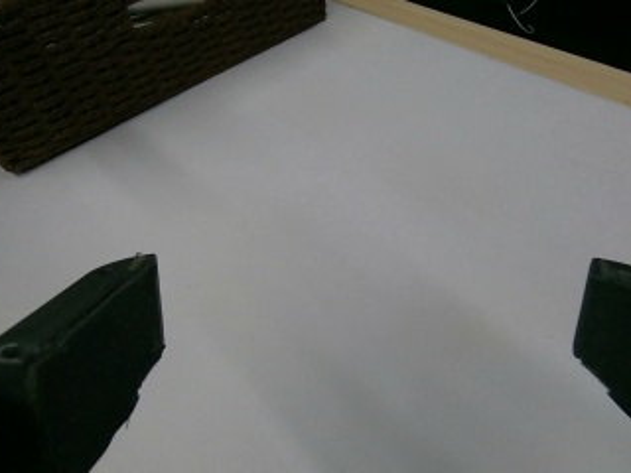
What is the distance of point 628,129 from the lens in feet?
1.113

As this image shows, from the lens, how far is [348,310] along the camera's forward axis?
0.263 meters

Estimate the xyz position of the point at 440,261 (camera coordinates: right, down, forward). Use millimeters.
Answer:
(82, 16, 279)

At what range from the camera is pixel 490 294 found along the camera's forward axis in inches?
10.22

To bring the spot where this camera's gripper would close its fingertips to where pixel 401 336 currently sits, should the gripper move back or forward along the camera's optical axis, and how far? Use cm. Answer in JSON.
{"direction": "forward", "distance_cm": 13.7}

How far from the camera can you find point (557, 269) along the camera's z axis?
0.266 metres

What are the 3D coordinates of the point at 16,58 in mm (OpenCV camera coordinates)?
(-226, -135, 326)

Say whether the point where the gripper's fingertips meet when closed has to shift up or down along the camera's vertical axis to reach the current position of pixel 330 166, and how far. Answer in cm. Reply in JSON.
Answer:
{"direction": "up", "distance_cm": 6.3}

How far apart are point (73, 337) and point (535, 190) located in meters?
0.318

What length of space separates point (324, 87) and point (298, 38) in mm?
110

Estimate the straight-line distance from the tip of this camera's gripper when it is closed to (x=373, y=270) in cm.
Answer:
16.9

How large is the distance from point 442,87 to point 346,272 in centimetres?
22.5

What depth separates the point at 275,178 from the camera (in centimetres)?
34.3

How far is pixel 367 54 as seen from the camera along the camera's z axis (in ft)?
1.474

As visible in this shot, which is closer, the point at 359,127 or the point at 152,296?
the point at 152,296

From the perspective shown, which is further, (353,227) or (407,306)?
(353,227)

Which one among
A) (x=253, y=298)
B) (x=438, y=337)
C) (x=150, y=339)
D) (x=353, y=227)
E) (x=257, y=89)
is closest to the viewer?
(x=150, y=339)

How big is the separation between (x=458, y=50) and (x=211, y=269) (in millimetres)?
337

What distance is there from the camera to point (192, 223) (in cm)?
32.2

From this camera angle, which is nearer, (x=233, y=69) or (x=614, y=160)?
(x=614, y=160)

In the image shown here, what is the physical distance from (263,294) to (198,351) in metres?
0.052

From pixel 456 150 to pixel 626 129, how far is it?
0.139m

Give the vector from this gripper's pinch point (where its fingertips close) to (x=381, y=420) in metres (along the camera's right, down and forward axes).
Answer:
(0.023, 0.089, 0.108)

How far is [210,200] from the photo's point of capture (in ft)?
1.102

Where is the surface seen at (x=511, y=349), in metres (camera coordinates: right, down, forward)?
(0.110, 0.063, 0.236)

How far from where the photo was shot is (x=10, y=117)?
34.5cm

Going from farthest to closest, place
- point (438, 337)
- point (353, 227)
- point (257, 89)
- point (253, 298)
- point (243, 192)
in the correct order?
point (257, 89)
point (243, 192)
point (353, 227)
point (253, 298)
point (438, 337)
